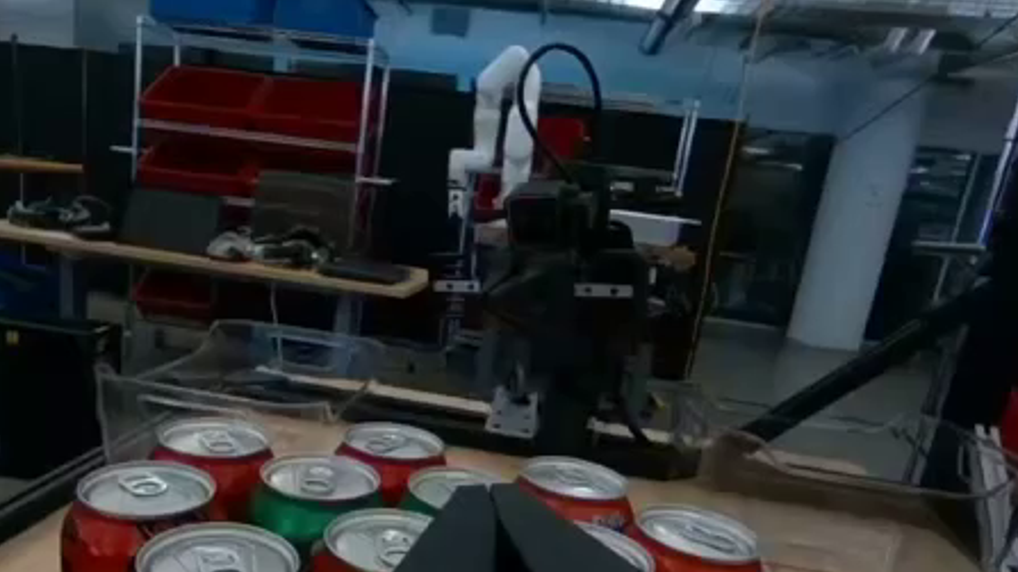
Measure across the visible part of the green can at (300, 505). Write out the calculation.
True size ≈ 5.4 cm
Opposite edges: (251, 505), (374, 505)
Size in pixels = 374 − 251 = 123 px
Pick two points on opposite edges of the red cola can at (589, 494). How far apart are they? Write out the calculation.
True size ≈ 5.5 cm
Opposite edges: (523, 472), (631, 508)
Size in pixels = √((631 − 523)² + (508 − 472)²) = 114 px
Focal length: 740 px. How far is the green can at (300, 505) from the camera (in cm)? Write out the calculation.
Distance = focal length × true size / size in pixels = 740 × 5.4 / 123 = 32.5 cm
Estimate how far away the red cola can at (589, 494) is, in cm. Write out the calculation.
Distance = focal length × true size / size in pixels = 740 × 5.5 / 114 = 35.7 cm
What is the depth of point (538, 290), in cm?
58.3
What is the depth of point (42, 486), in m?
0.545
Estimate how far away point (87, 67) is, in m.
4.060
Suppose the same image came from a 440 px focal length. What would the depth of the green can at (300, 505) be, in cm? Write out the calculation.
Distance = focal length × true size / size in pixels = 440 × 5.4 / 123 = 19.3 cm
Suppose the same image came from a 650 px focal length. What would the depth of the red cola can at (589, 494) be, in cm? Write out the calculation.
Distance = focal length × true size / size in pixels = 650 × 5.5 / 114 = 31.4 cm
